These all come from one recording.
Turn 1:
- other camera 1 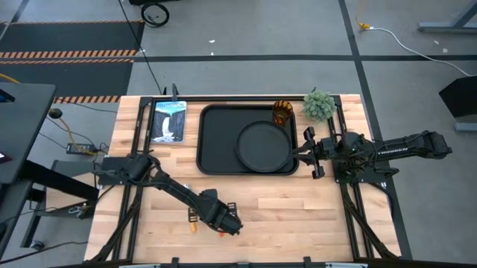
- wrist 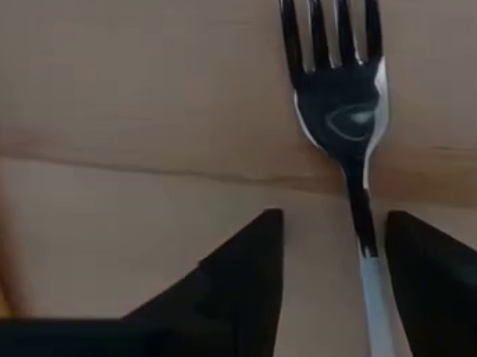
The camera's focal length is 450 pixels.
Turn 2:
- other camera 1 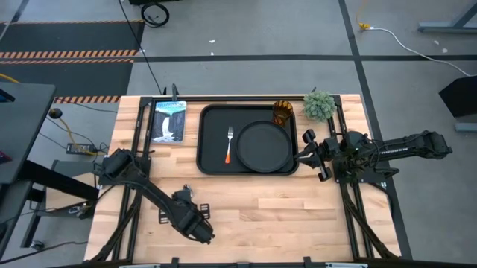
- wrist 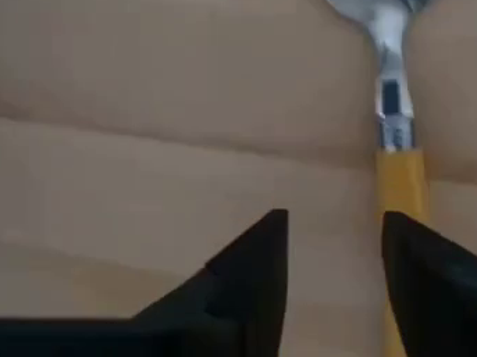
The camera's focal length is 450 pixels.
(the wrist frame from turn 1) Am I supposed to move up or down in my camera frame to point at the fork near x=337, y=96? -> up
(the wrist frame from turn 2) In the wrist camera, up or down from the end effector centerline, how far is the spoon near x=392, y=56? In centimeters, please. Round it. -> 4 cm up
